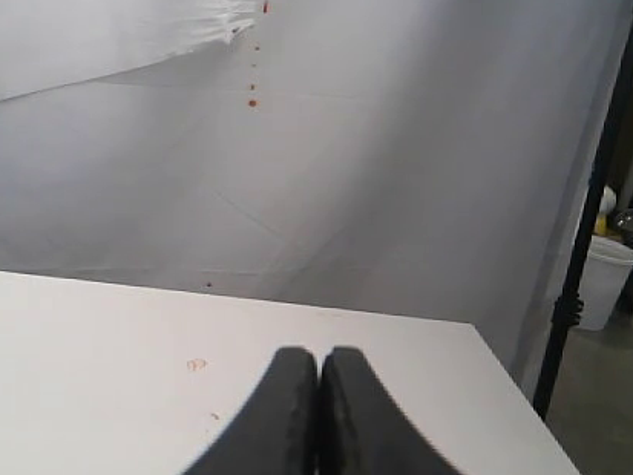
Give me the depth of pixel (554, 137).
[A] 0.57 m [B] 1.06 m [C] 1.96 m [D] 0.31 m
[B]

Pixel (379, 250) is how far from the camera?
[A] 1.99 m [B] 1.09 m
[B]

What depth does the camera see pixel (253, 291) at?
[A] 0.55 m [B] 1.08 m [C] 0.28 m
[B]

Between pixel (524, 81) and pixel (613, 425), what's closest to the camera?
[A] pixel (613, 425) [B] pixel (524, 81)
[B]

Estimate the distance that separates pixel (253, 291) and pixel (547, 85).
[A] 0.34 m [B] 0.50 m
[B]

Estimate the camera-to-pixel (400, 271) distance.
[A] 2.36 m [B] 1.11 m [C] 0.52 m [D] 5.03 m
[B]

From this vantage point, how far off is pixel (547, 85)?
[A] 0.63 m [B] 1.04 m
[B]

